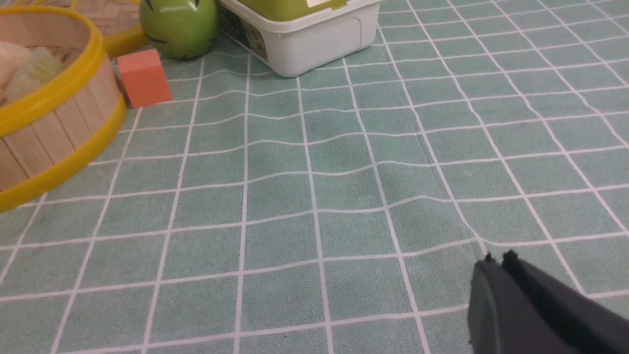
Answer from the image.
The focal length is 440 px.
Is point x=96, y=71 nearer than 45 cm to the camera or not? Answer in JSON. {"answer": true}
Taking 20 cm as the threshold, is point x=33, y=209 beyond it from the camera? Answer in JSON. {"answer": true}
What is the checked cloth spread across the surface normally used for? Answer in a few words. Covering a table
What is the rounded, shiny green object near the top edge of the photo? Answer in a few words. A green bell pepper, probably a toy
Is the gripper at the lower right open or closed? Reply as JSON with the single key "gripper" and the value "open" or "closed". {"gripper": "closed"}
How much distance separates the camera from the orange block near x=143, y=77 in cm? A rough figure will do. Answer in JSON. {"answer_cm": 39}
